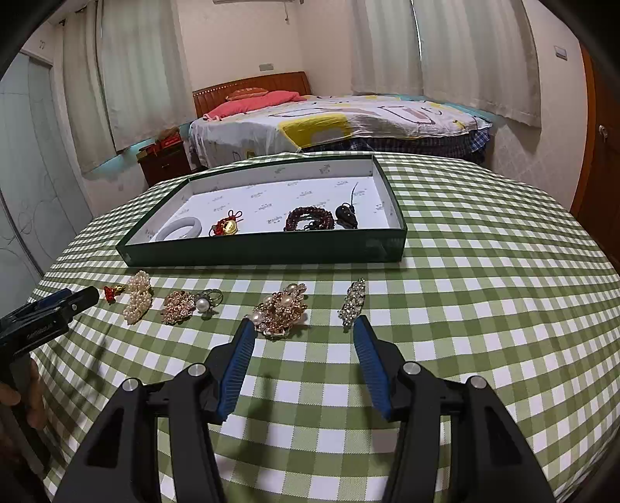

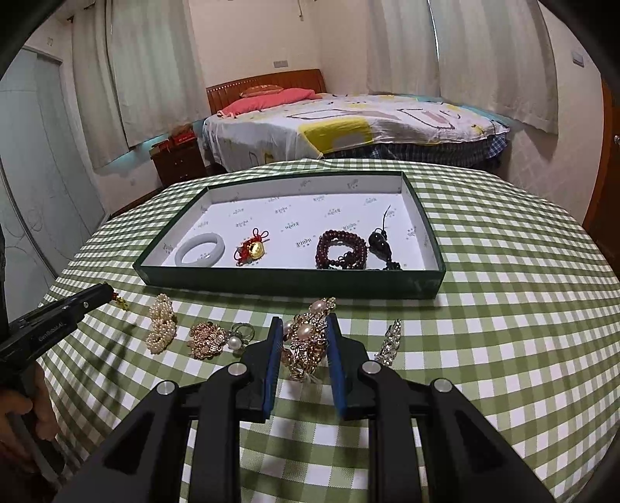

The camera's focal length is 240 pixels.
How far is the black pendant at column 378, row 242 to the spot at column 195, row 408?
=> about 210 millimetres
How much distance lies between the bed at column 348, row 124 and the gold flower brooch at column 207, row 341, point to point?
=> about 607 millimetres
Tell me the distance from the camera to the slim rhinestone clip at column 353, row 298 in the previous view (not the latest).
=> about 164 millimetres
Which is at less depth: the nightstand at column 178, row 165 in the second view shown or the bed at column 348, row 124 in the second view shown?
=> the bed
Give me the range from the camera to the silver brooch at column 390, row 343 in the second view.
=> about 153 millimetres
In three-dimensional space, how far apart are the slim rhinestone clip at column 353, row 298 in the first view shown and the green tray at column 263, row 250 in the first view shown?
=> about 87 millimetres
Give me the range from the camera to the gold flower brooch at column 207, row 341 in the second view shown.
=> about 179 millimetres
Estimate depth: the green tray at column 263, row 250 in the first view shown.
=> about 203 millimetres
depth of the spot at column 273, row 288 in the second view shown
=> about 206 millimetres
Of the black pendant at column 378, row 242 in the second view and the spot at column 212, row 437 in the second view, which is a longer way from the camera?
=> the black pendant at column 378, row 242 in the second view
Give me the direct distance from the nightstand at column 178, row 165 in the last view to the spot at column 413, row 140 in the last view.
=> about 1946 millimetres
